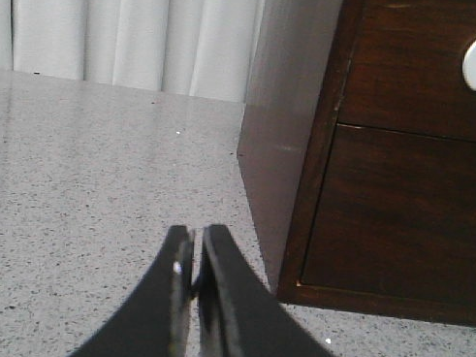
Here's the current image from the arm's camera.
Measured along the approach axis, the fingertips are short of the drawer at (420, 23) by 14.3cm.
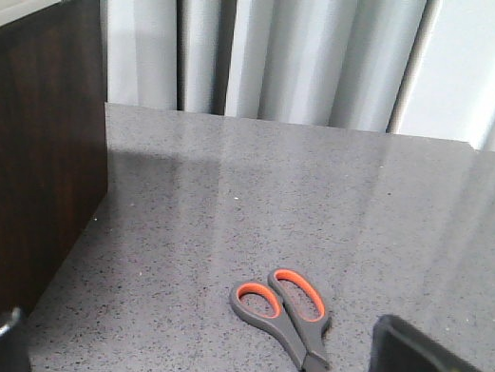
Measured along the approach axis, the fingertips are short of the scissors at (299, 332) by 20.6cm.
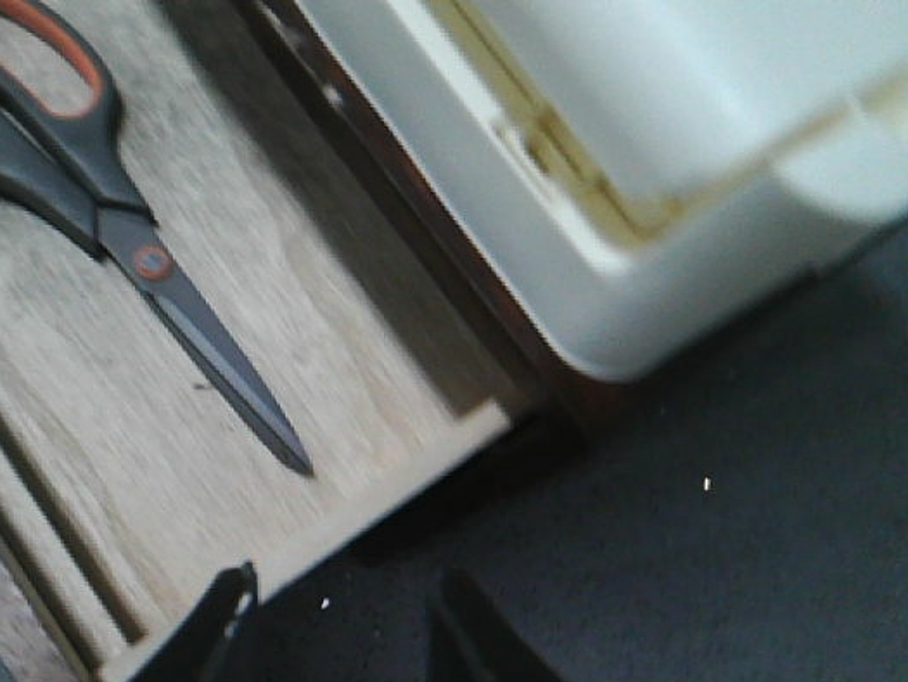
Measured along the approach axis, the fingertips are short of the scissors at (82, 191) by 17.2cm.
